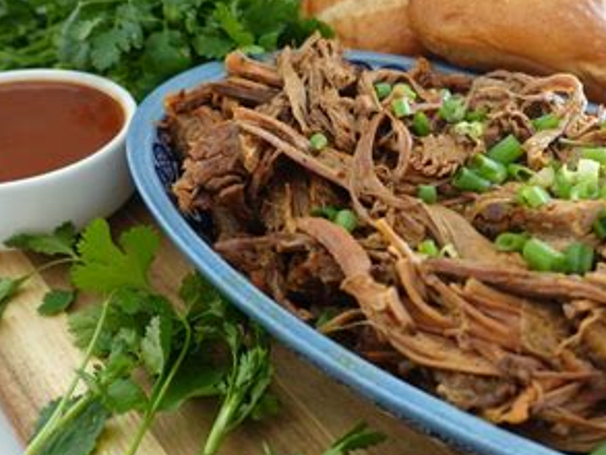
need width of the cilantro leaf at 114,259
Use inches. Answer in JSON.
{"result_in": 1.3}

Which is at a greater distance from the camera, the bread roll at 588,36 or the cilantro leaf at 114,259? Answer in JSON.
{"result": "bread roll"}

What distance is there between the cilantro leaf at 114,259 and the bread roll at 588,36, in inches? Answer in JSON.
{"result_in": 8.8}

